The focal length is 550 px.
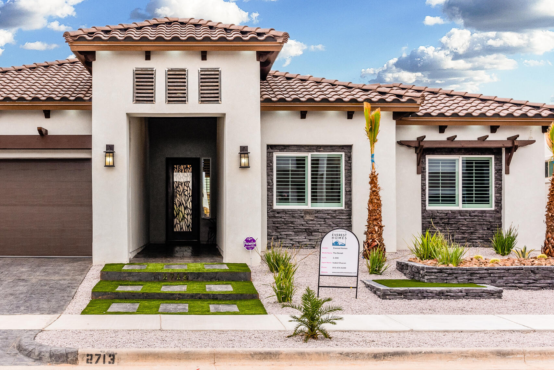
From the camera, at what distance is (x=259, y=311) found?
9117mm

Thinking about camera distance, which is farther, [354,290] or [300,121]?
[300,121]

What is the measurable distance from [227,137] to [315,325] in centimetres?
607

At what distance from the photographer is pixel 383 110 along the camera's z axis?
1466 cm

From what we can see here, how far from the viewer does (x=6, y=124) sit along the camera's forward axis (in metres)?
13.6

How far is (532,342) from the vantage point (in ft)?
25.6

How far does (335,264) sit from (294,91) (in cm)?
617

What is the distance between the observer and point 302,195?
14.8 metres

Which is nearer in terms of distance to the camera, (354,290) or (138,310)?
(138,310)

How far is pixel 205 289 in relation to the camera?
10270mm

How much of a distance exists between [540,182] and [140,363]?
13764mm

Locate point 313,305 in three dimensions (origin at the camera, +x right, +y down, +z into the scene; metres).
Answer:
(0.48, 1.63, 7.61)

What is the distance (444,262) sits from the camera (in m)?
11.9

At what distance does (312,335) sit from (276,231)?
23.5ft

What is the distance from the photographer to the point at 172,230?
18.0m

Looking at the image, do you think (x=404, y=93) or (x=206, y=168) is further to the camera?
(x=206, y=168)

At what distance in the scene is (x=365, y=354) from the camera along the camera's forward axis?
707cm

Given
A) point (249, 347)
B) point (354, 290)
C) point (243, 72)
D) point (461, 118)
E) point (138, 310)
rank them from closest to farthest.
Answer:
point (249, 347) < point (138, 310) < point (354, 290) < point (243, 72) < point (461, 118)

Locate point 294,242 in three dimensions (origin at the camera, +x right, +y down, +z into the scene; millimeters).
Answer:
(441, 1499, 14696)

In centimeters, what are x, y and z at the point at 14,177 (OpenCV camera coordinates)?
(-684, -19, 1380)

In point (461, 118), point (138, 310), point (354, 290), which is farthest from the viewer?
point (461, 118)

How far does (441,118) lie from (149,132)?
8753 millimetres

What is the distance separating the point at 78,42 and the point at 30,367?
7.94 m
